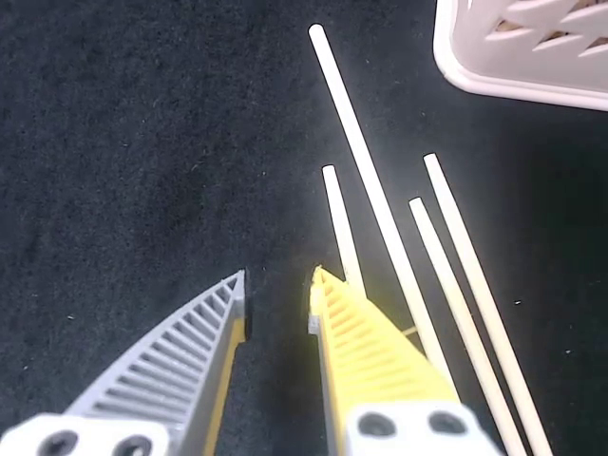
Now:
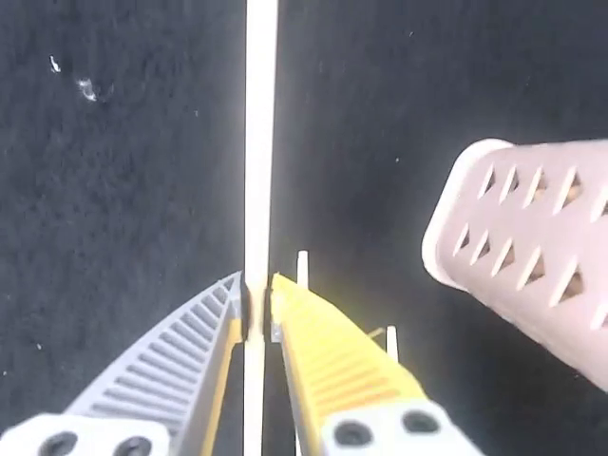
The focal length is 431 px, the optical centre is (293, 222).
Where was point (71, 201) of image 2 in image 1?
[18, 81]
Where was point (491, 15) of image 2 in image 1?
out of view
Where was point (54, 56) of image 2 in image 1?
out of view
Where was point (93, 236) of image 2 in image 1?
[41, 113]
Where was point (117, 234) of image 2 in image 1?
[67, 106]
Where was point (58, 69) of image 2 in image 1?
out of view
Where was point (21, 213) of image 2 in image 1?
out of view
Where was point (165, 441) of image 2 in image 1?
on the gripper
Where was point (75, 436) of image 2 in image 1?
on the gripper
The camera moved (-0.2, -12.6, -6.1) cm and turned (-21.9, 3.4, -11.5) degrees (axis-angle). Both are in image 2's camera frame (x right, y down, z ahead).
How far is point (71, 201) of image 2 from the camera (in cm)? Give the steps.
Same point in image 1: (18, 81)
Lens distortion: small
Without the rotation = (18, 81) rotated by (21.9, -3.4, 11.5) degrees = (-40, -234)
Parallax in y = -234 - 201 = -435 px
Pixels from centre = -234 - 222 = -456 px
Depth = (focal length * move down - pixels from centre * move ahead) / parallax = (431 * (-12.6) - (-456) * (-6.1)) / (-435) = (-5430.6 - 2781.6) / (-435) = -8212.2 / (-435) = 18.9 cm
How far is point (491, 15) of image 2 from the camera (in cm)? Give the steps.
Same point in image 1: out of view, so can't triangulate
Depth ≈ 18.2 cm
